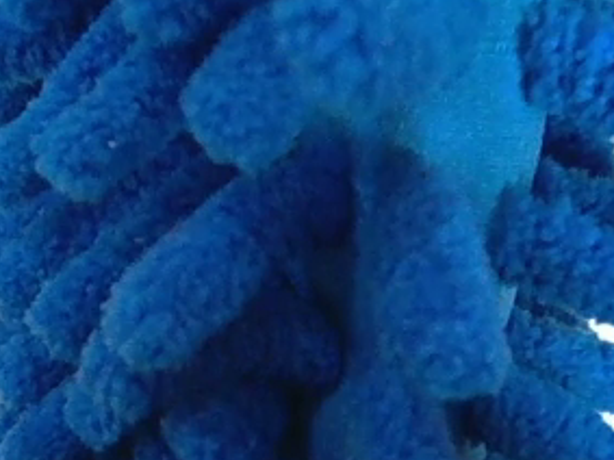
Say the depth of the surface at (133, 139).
7 cm

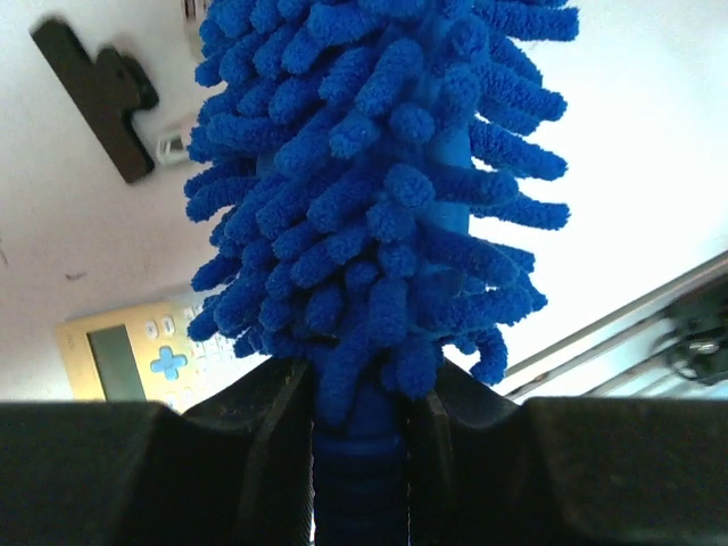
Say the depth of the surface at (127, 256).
28 cm

